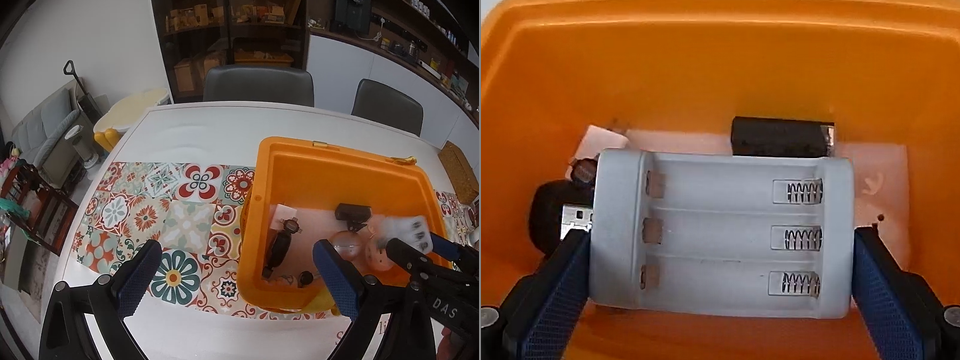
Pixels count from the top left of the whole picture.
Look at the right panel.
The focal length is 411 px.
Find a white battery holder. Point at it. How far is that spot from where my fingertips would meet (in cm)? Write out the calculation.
Where the fingertips would meet: at (723, 241), depth ≈ 12.9 cm
White battery holder: at (721, 235), depth ≈ 11.2 cm
Ahead = object depth − fingertip depth = 11.2 − 12.9 = -1.7 cm
Right of the fingertips ≈ -0.1 cm
Down from the fingertips ≈ -0.7 cm
Distance = √(ahead² + right² + down²) = √((-1.7)² + (-0.1)² + (-0.7)²) = 1.8 cm
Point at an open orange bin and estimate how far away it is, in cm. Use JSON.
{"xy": [715, 3], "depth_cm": 20.3}
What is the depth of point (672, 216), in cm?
11.4
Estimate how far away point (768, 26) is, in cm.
20.5
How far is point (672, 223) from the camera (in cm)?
11.3
